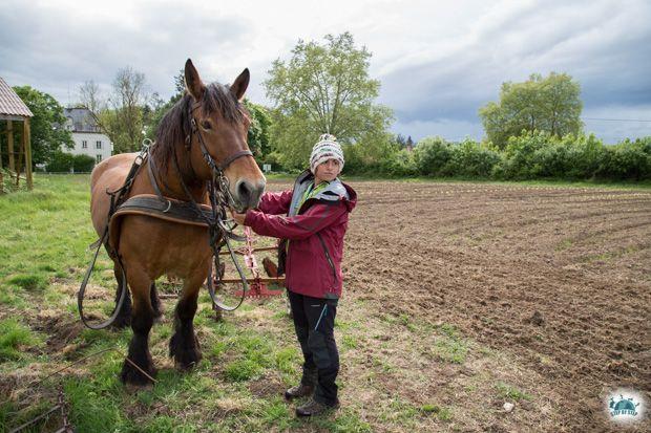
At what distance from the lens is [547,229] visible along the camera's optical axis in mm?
10156

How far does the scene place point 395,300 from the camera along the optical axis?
5180 mm

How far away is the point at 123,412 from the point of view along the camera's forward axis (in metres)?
2.88

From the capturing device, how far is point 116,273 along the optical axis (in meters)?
4.42

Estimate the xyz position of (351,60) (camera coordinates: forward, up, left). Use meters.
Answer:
(38.59, 14.98, -2.46)

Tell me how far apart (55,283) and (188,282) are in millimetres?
3319

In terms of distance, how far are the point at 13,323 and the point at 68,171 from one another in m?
50.9

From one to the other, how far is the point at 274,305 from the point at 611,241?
7.88m

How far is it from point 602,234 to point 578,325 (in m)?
6.29

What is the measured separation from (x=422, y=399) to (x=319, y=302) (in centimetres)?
117

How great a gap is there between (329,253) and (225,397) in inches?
55.1

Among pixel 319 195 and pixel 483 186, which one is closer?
pixel 319 195

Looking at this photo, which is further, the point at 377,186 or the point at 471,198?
the point at 377,186

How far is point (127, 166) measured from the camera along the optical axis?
4.58m

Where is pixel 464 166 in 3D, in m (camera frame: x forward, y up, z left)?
(31.11, 3.89, -10.74)

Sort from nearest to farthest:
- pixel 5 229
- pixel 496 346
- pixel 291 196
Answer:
pixel 291 196, pixel 496 346, pixel 5 229

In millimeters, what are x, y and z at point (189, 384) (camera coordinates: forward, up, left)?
(3215, -1340, 1084)

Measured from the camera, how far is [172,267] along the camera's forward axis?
316 cm

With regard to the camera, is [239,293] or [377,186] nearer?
[239,293]

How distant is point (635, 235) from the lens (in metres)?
9.36

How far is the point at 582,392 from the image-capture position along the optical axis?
10.7 ft

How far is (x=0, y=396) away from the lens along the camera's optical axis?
9.76 ft

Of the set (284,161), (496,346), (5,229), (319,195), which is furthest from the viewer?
(284,161)
